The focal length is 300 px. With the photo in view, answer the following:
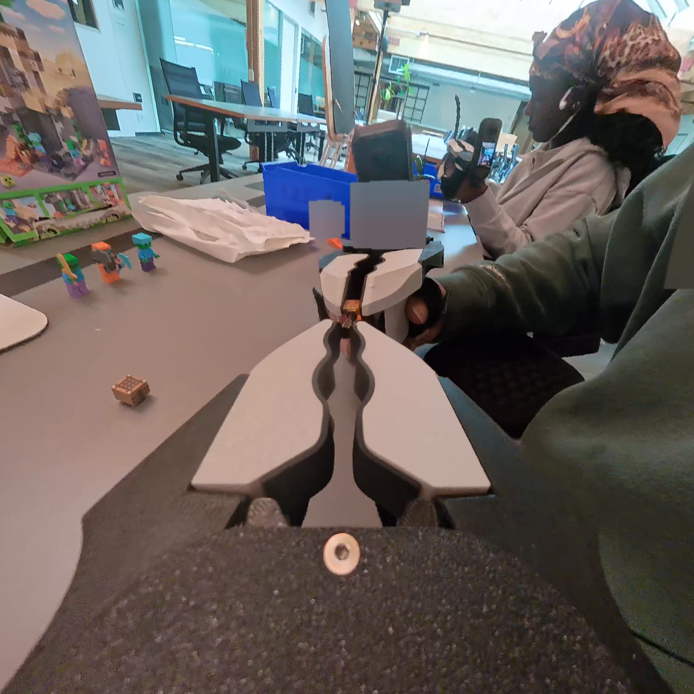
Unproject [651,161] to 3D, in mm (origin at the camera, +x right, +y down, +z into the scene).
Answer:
(699, -425, 687)

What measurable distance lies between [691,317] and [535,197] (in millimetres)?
807

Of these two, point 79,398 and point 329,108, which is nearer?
point 79,398

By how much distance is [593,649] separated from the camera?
0.040 meters

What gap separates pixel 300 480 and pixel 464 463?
3.8 cm

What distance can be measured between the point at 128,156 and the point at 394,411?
17.165 feet

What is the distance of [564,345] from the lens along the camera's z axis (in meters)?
0.883

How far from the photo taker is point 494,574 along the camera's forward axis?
47 millimetres

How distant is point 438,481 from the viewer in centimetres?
6.4

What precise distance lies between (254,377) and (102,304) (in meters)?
0.326

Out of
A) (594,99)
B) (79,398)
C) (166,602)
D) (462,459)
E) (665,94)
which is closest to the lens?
(166,602)

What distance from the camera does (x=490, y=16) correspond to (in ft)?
15.381

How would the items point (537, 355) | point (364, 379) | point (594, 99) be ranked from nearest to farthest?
point (364, 379), point (537, 355), point (594, 99)

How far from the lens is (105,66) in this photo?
4.076m

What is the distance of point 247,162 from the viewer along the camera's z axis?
4555mm

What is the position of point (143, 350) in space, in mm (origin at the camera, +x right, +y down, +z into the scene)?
(-188, 3, 278)

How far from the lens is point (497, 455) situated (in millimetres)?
70

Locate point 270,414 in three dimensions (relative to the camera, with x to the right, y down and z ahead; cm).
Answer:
(-2.0, 1.8, 8.0)

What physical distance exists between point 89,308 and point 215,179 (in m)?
3.398

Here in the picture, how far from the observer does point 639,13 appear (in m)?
0.656

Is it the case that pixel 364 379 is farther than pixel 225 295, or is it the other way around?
pixel 225 295

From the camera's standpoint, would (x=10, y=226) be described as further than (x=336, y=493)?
Yes

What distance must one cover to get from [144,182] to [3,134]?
348.5 cm
